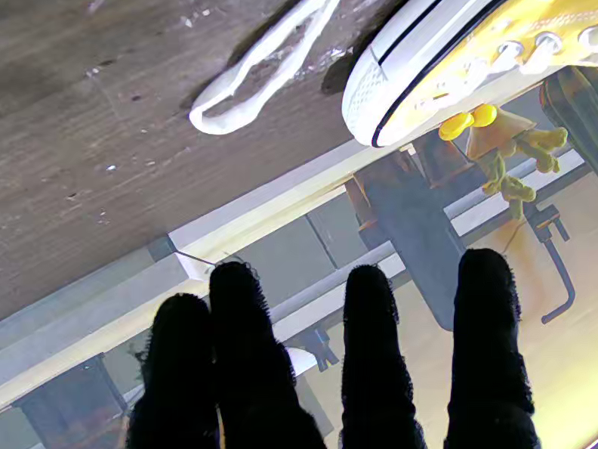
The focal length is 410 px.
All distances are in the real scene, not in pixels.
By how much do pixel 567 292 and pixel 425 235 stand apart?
23.9 centimetres

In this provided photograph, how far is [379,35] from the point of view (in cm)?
22.3

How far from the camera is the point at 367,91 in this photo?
0.803ft

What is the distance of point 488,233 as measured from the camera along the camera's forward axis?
57.3 centimetres

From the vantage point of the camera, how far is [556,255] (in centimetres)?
57.6

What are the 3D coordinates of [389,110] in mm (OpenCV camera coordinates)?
(56, -69, 252)

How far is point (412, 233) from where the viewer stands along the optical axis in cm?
56.9

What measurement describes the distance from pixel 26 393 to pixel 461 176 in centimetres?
62.9

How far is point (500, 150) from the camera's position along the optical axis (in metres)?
0.586

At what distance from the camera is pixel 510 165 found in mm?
585

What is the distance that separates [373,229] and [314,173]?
11.2 centimetres

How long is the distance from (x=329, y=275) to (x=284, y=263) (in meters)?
0.063

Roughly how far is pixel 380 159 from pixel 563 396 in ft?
1.462

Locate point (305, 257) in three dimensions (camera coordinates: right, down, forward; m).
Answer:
(0.011, 0.045, 0.560)

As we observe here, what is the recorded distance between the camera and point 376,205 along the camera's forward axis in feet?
1.875

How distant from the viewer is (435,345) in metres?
0.554

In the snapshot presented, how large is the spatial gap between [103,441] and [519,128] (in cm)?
70.6

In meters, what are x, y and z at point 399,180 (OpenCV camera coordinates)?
(0.143, -0.062, 0.576)
